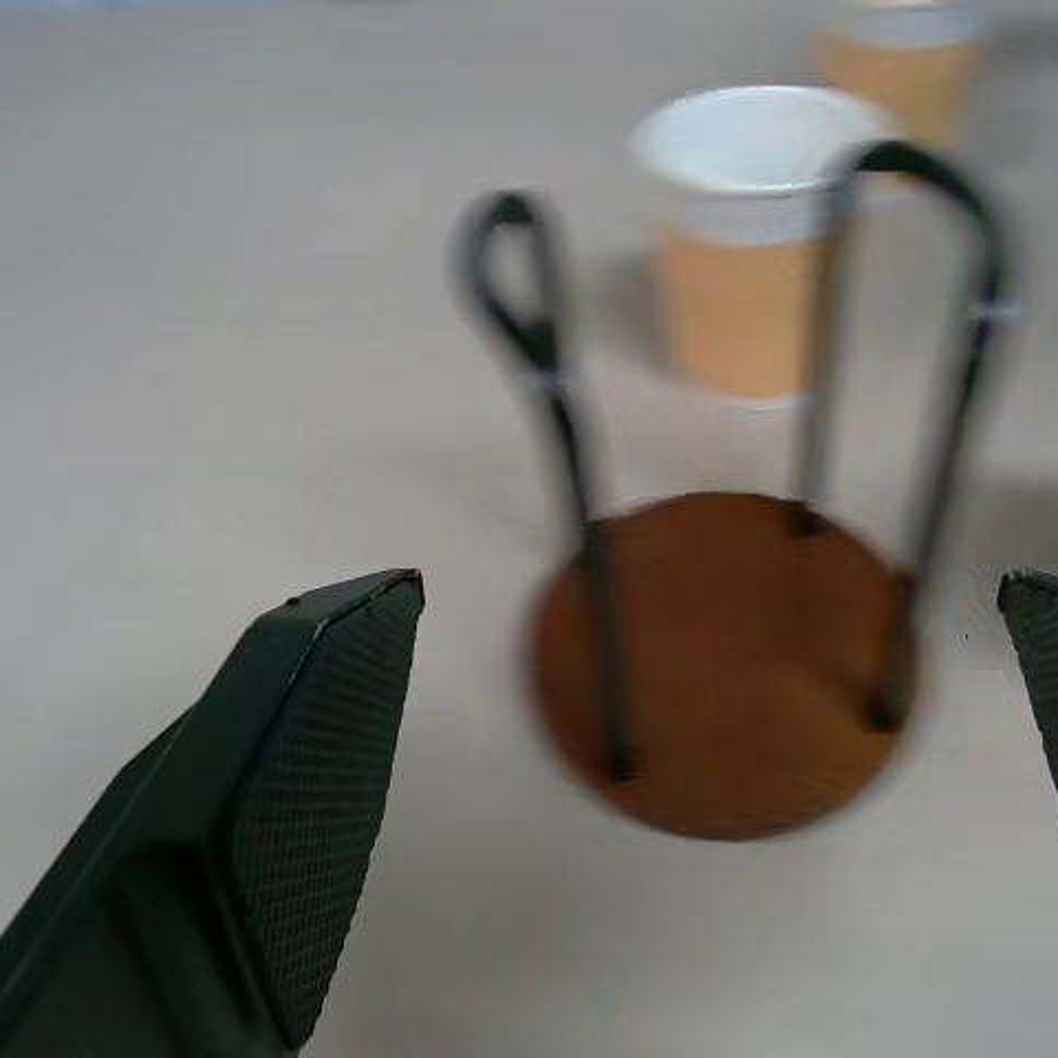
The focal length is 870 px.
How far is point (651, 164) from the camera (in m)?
0.254
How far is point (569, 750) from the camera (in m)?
0.211
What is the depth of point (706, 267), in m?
0.260
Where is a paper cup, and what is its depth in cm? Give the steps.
Location: (739, 159)
Edges: (681, 368), (781, 86)
Size in the image = sqrt((781 - 681)**2 + (368 - 86)**2) = 299 px
Actual size ~ 9.6 cm
Depth = focal length * actual size / size in the image = 870 * 9.6 / 299 = 27.9 cm
